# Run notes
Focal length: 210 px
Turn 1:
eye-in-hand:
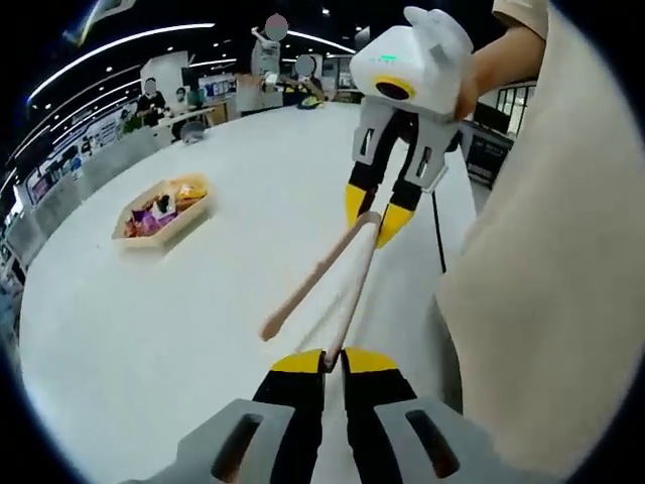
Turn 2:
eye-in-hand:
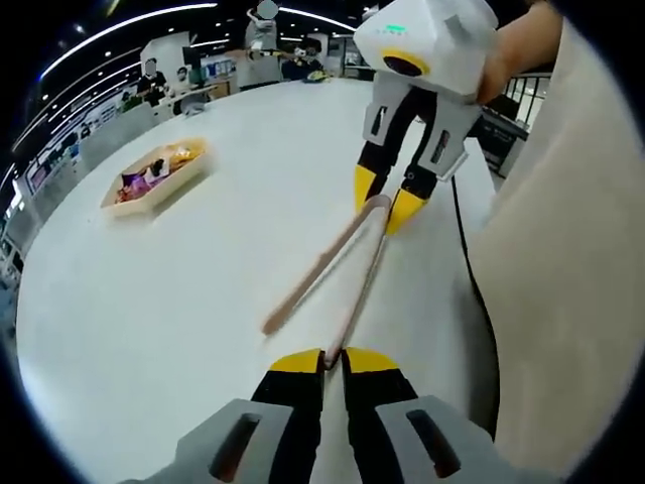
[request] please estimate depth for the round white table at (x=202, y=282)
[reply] It's roughly 5.9 inches from the lens.
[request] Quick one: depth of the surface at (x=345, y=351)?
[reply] Roughly 4.0 inches.
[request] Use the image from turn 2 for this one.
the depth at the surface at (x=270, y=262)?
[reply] Estimated at 6.5 inches.
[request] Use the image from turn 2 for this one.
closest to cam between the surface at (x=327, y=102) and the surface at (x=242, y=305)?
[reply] Pretty sure it's the surface at (x=242, y=305).
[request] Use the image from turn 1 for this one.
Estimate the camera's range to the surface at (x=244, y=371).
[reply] It's roughly 5.7 inches from the lens.
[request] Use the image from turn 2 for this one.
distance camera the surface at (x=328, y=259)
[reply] It's roughly 6.4 inches from the lens.
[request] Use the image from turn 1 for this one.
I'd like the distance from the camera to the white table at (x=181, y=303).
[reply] The depth is 7.2 inches.
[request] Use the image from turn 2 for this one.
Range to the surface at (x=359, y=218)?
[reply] The surface at (x=359, y=218) sits about 7.1 inches away.
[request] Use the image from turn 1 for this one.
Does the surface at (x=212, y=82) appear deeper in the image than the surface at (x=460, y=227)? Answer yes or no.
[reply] Yes.
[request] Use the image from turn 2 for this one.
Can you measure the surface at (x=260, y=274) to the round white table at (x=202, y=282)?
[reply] My estimate is 2.0 inches.
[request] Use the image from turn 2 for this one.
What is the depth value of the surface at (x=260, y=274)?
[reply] Its depth is about 6.2 inches.
